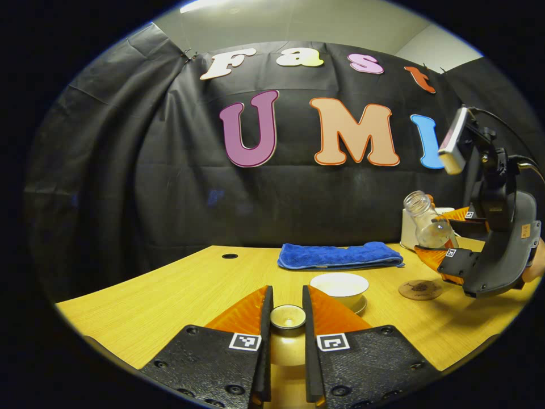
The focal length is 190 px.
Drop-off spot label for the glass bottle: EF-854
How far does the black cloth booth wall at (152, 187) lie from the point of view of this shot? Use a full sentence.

Relative to the camera, the black cloth booth wall at (152, 187) sits at a depth of 598mm.

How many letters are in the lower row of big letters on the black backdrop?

Three letters

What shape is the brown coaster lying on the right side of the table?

The brown coaster is round.

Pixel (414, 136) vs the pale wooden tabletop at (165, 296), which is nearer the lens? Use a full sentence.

Of pixel (414, 136) and the pale wooden tabletop at (165, 296), the shallower in depth is the pale wooden tabletop at (165, 296).

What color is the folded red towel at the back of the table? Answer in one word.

Blue

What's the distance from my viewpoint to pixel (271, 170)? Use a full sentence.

Relative to the camera, pixel (271, 170) sits at a depth of 649mm.

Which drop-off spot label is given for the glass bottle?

The drop-off spot label for the glass bottle is EF-854.

